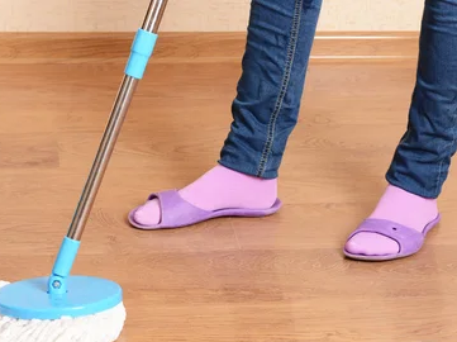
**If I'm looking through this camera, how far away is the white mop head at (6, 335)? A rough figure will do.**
It's 88 in away.

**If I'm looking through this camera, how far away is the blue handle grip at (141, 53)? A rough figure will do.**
It's 90 in away.

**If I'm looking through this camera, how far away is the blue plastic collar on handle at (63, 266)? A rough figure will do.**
It's 90 in away.

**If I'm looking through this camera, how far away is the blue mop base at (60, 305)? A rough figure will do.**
It's 89 in away.

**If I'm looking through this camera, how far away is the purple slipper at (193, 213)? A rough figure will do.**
It's 108 in away.

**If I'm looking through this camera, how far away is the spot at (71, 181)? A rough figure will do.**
It's 115 in away.

